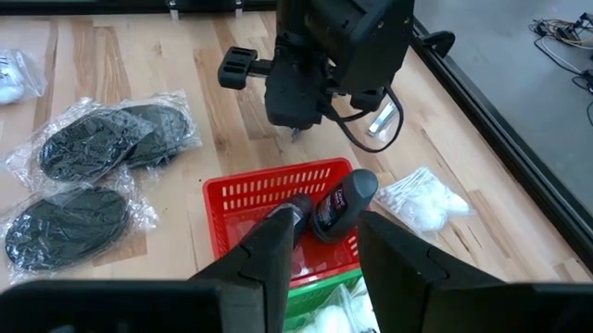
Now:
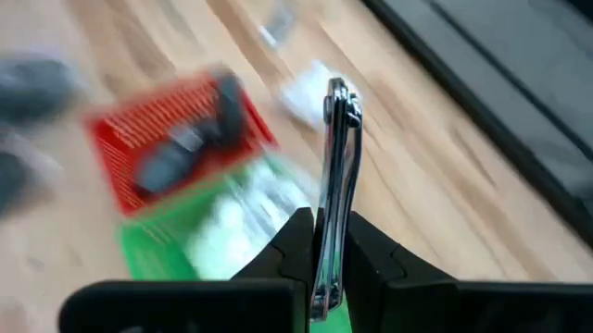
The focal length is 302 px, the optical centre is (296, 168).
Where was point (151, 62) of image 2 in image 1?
[259, 128]
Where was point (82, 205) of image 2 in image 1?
[167, 264]
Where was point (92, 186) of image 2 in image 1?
[181, 244]
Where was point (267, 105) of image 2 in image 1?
hidden
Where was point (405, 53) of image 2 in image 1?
[506, 168]
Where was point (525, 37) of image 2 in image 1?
out of view
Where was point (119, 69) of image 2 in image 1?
[229, 129]
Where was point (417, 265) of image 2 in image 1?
on the gripper
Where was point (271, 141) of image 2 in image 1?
hidden
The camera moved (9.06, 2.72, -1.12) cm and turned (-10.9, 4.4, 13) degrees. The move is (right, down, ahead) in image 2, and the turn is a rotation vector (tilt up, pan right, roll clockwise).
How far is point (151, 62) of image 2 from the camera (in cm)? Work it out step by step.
Same point in image 1: (259, 128)
Lens distortion: small
With the camera's turn undone = (259, 128) rotated by (10.9, -4.4, -13) degrees = (218, 80)
Shift in x = 218 - 151 = 67 px
Pixels from centre = 218 - 296 = -78 px
Depth = (focal length · move right - pixels from centre · move ahead) / shift = (302 · 9.06 - (-78) · (-1.12)) / 67 = (2736.12 - 87.36) / 67 = 2648.76 / 67 = 39.5 cm
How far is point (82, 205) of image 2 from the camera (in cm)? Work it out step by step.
Same point in image 1: (167, 264)
Lens distortion: small
With the camera's turn undone = (167, 264) rotated by (10.9, -4.4, -13) degrees = (165, 234)
Shift in x = 165 - 82 = 83 px
Pixels from centre = 165 - 296 = -131 px
Depth = (focal length · move right - pixels from centre · move ahead) / shift = (302 · 9.06 - (-131) · (-1.12)) / 83 = (2736.12 - 146.72) / 83 = 2589.4 / 83 = 31.2 cm
